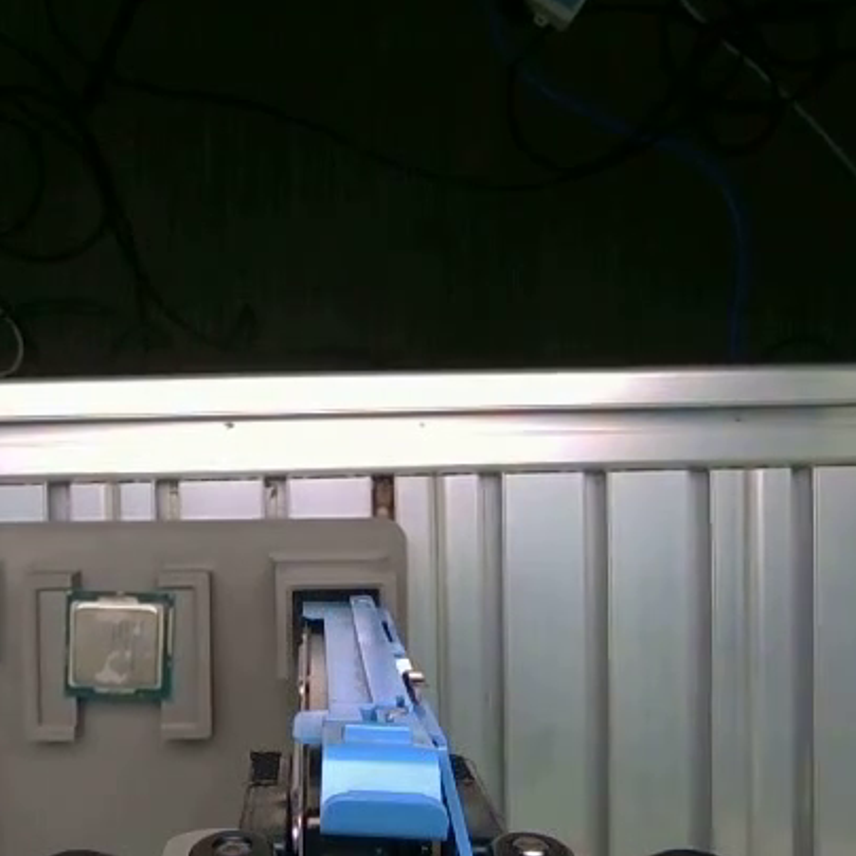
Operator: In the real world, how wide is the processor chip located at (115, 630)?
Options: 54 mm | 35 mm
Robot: 35 mm
